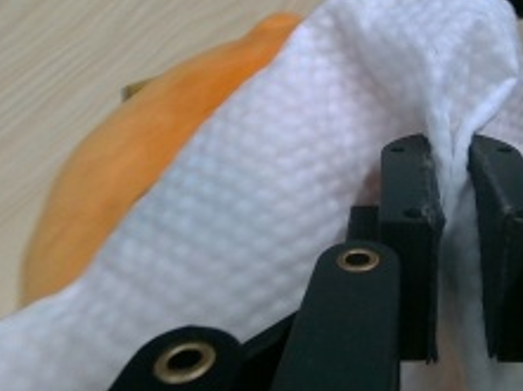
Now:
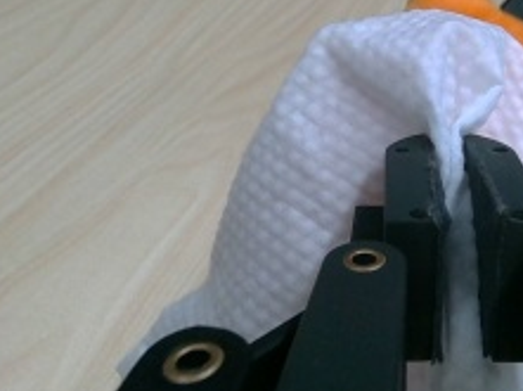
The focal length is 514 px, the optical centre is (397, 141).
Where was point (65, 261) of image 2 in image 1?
out of view
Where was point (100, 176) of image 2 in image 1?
[33, 154]
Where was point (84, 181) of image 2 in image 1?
[14, 159]
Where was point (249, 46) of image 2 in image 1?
[201, 8]
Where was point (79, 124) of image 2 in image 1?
[11, 99]
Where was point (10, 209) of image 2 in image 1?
out of view
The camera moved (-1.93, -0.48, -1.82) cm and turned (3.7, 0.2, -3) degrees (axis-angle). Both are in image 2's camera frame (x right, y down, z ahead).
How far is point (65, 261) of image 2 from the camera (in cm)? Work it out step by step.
Match in image 1: out of view, so can't triangulate
Depth: about 19.6 cm
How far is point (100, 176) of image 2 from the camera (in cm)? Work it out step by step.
Match in image 1: (33, 154)
Lens distortion: small
With the camera's turn undone = (33, 154) rotated by (-3.7, -0.2, 3) degrees = (28, 168)
Shift in x = 28 - 100 = -72 px
Pixels from centre = 28 - 397 = -369 px
Depth = (focal length * move right - pixels from centre * move ahead) / shift = (514 * (-1.93) - (-369) * (-1.82)) / (-72) = (-992.02 - 671.58) / (-72) = -1663.6 / (-72) = 23.1 cm
